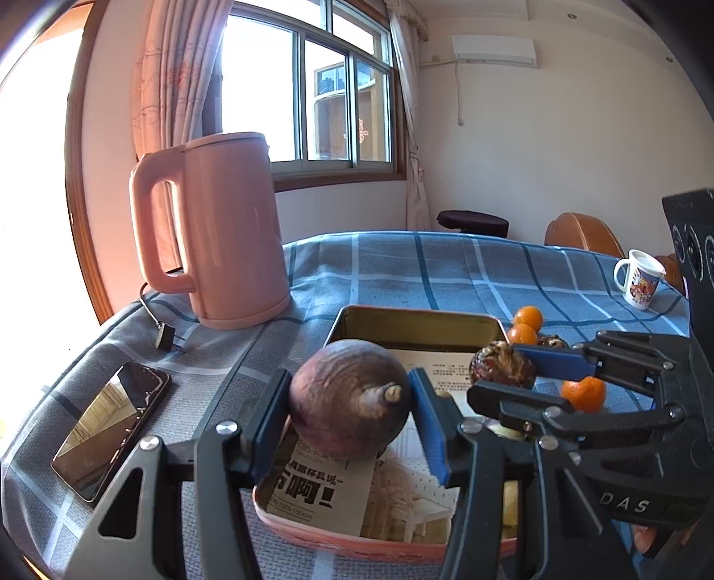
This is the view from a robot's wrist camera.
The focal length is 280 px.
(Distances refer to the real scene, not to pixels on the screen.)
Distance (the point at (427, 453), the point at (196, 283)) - 302 mm
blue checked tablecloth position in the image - (401, 268)
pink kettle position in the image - (219, 232)
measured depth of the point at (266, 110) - 1060 mm
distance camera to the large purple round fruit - 89 mm
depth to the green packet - no green packet in view
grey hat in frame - false
